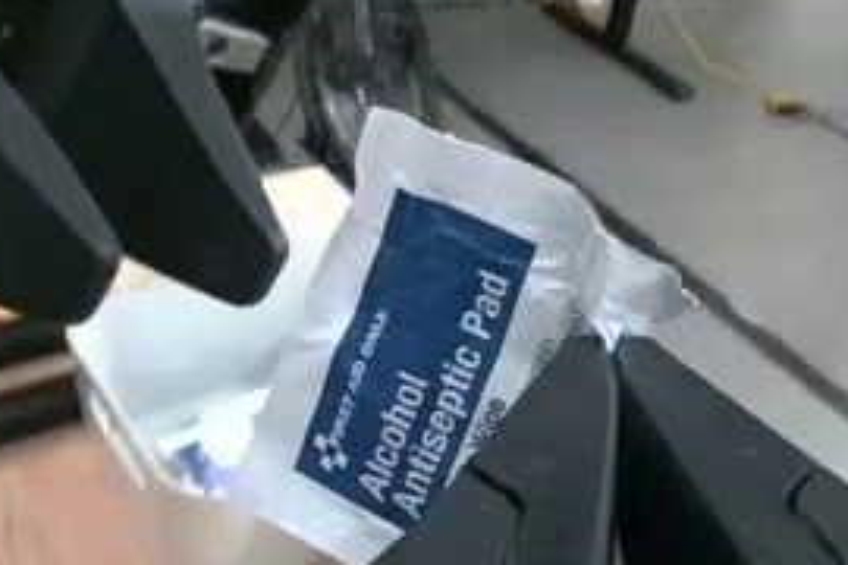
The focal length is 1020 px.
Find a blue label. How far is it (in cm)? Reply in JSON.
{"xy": [397, 415], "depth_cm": 11.8}
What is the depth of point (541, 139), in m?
2.708
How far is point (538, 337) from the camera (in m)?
0.114
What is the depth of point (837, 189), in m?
2.774
